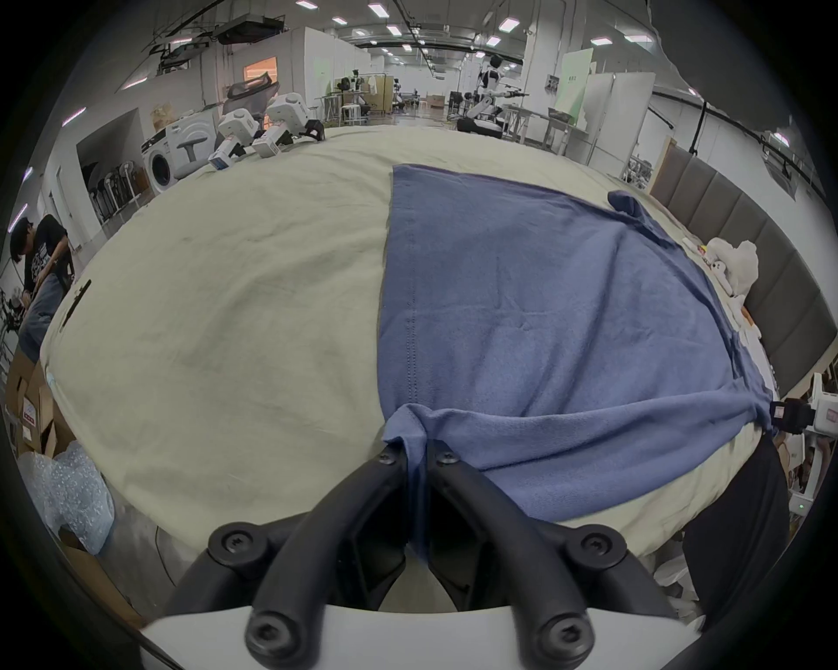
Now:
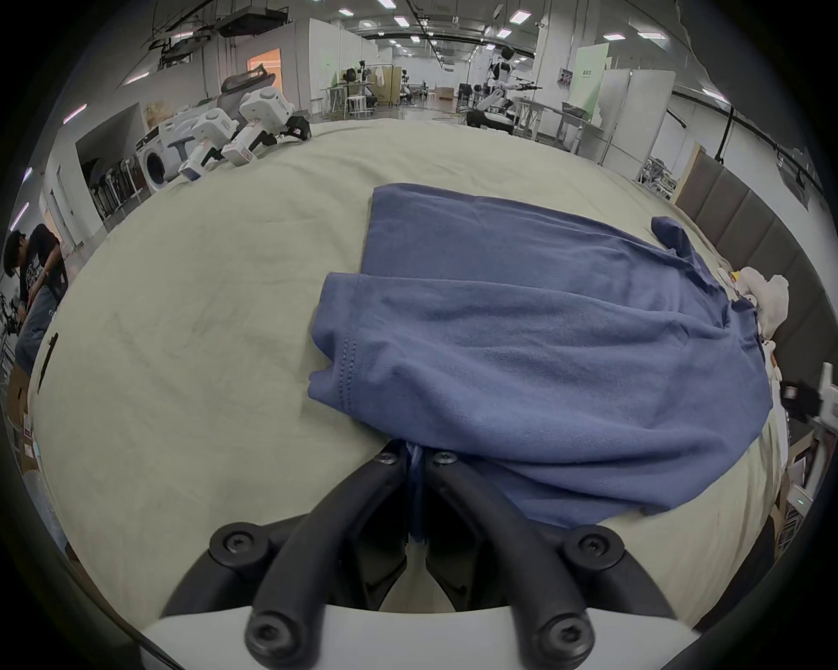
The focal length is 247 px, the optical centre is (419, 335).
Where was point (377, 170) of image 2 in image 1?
[392, 160]
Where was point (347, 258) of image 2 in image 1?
[384, 197]
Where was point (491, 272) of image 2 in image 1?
[471, 204]
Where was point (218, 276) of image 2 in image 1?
[290, 207]
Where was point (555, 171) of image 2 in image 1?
[528, 162]
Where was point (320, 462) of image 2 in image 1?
[382, 263]
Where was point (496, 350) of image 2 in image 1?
[474, 228]
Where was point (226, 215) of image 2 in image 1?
[278, 182]
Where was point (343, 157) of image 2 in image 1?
[361, 151]
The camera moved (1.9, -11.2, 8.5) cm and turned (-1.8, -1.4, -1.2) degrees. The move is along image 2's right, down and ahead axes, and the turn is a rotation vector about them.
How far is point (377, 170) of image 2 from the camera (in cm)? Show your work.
Same point in image 1: (392, 160)
Lens distortion: too large to triangulate
Estimated depth: about 27.1 cm
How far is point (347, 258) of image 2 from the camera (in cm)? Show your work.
Same point in image 1: (384, 197)
Lens distortion: too large to triangulate
Estimated depth: about 16.1 cm
